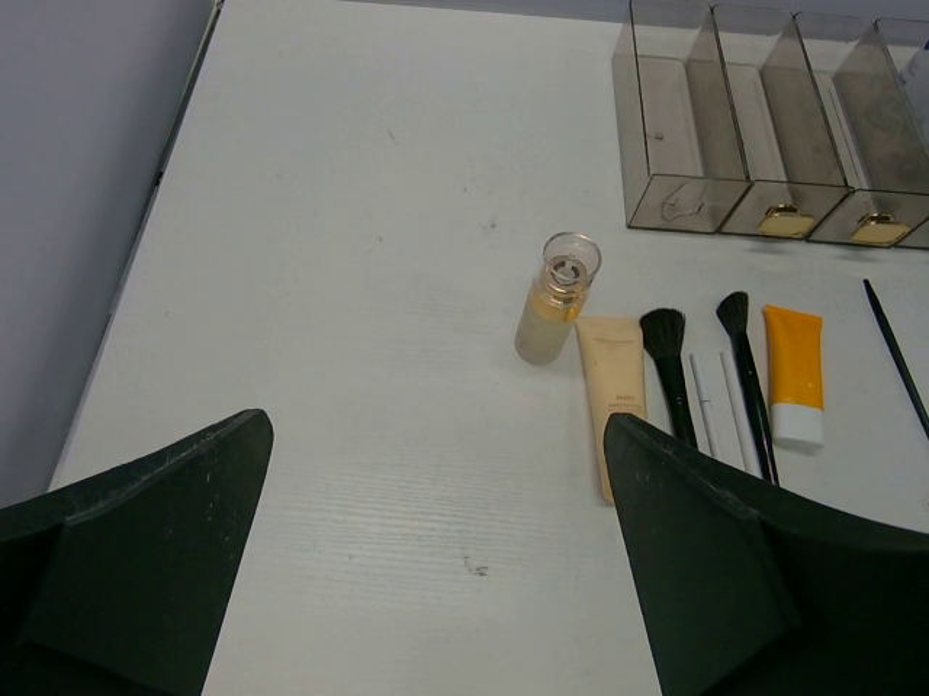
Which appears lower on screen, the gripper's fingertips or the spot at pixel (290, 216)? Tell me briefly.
In the photo, the gripper's fingertips appear lower than the spot at pixel (290, 216).

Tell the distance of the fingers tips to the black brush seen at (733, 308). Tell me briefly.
Approximately 366 millimeters.

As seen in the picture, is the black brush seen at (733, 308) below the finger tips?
No.

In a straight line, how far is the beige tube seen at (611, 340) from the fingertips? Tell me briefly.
My estimate: 301 millimeters.

